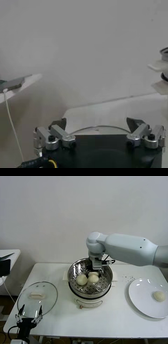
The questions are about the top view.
distance from camera to the point at (119, 64): 69.2 cm
the point at (91, 22) depth: 65.7 cm
straight-line distance the point at (166, 110) to the point at (150, 98): 12.9 cm
the point at (150, 98) observed depth: 65.4 cm
depth to the point at (18, 25): 69.4 cm
